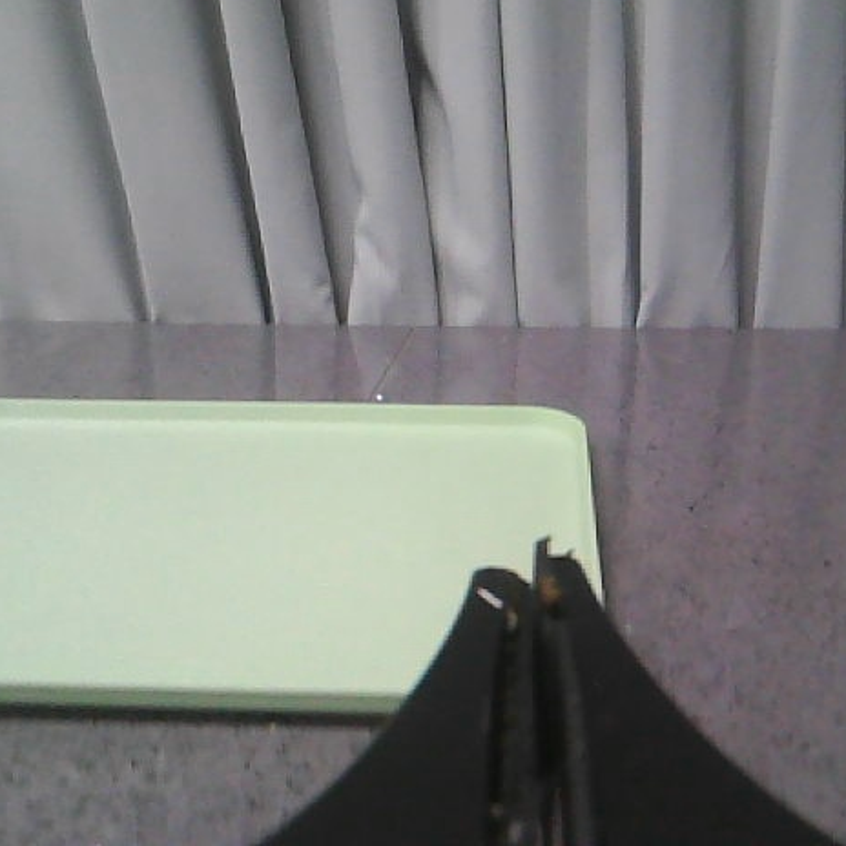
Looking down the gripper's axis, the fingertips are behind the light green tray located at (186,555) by 22.9 centimeters.
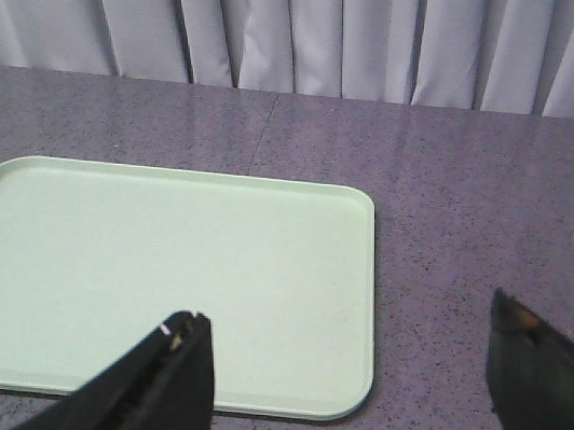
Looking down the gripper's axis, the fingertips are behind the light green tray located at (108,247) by 31.2 centimeters.
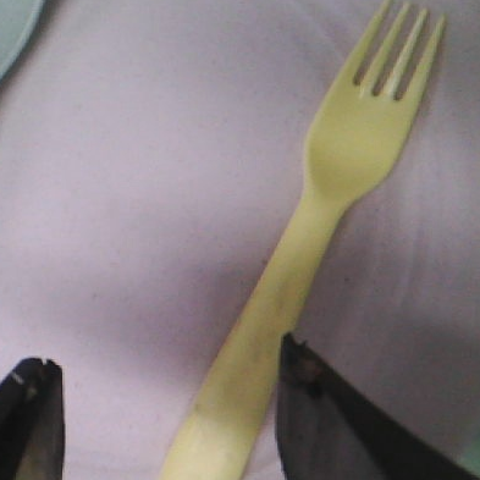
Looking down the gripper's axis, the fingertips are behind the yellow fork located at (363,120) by 7.1 centimeters.
